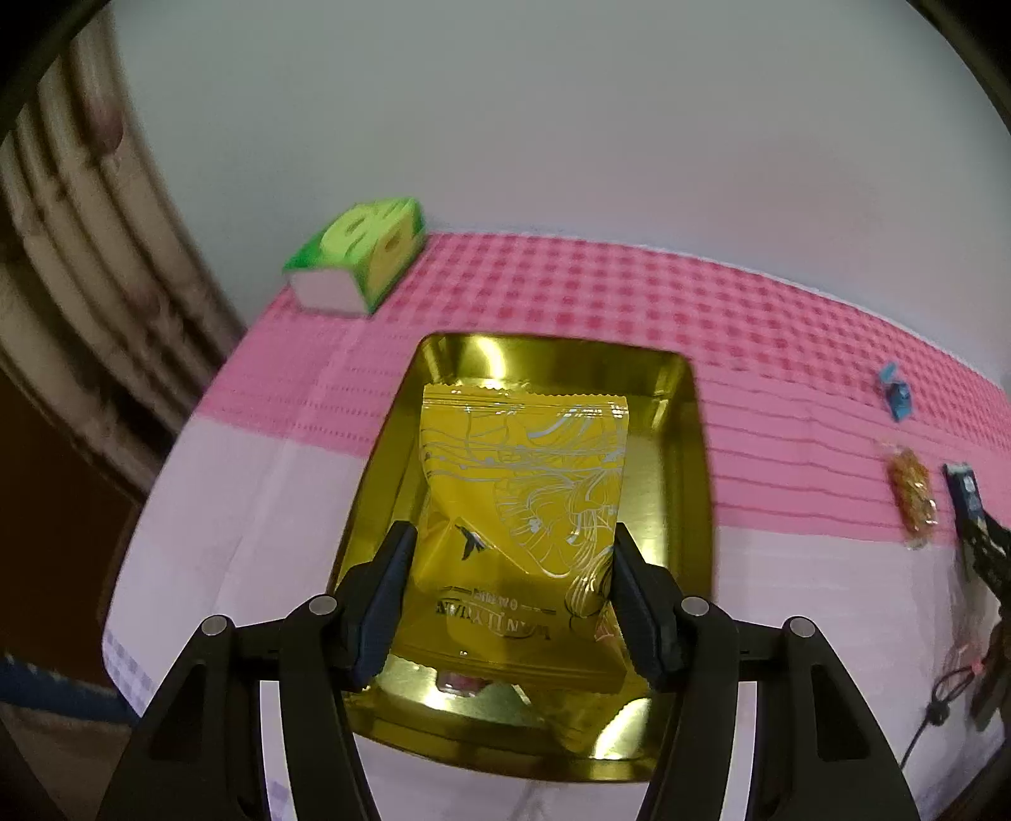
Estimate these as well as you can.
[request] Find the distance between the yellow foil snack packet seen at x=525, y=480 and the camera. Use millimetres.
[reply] 103 millimetres
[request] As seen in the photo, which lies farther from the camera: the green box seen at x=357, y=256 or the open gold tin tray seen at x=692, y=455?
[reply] the green box
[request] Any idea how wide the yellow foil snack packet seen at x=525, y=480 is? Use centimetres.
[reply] 5 centimetres
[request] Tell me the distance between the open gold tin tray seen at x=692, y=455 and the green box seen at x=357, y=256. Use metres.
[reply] 0.31 metres
